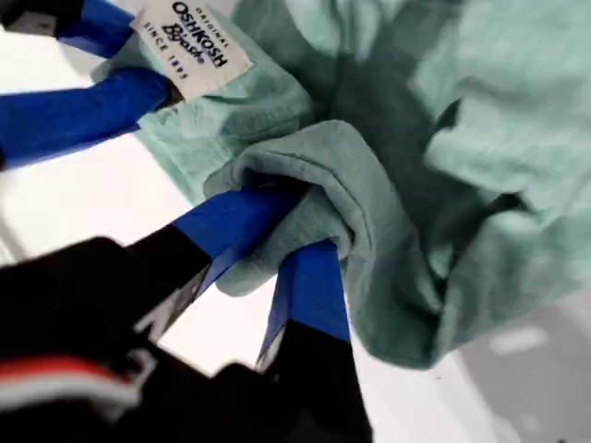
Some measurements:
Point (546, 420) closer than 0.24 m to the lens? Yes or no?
yes

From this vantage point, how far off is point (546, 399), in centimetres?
17.0 cm.

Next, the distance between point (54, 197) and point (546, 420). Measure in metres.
That's roughly 0.315 m.

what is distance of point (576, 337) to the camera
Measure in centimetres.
15.5 cm from the camera.

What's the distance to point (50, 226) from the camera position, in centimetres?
Somewhere near 34.0 cm.

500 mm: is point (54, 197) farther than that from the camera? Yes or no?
no

